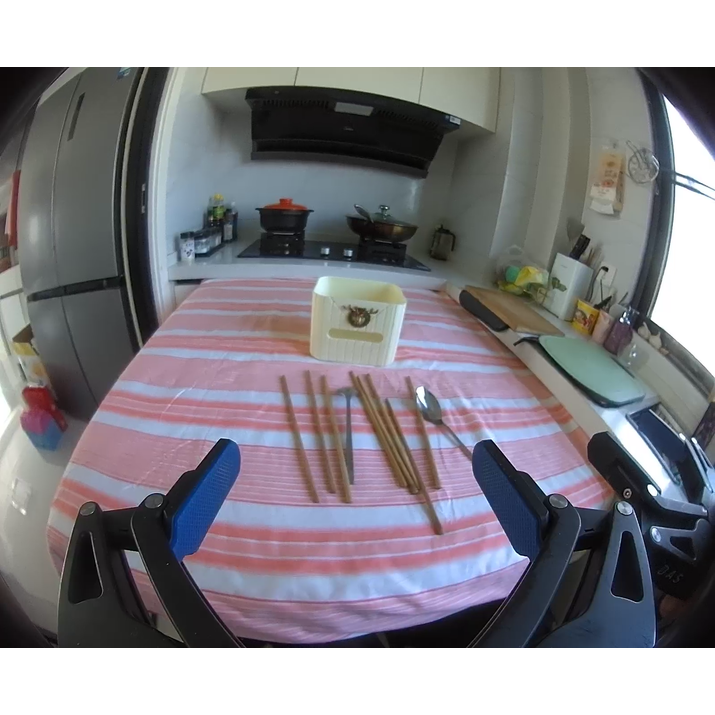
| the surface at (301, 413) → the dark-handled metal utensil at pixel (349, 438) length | 0.08 m |
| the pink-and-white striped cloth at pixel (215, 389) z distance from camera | 0.40 m |
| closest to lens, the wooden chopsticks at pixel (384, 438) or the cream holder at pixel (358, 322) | The wooden chopsticks |
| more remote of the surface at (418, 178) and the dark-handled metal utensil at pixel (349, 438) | The surface at (418, 178) |
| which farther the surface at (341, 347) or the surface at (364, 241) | The surface at (364, 241) |
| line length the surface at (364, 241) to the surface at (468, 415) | 0.94 m |
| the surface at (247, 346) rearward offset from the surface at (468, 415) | 0.08 m |
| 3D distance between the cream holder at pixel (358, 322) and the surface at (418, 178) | 1.25 m |
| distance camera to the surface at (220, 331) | 0.54 m |
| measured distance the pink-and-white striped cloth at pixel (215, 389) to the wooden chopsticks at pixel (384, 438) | 0.27 m |
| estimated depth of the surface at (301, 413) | 0.39 m |
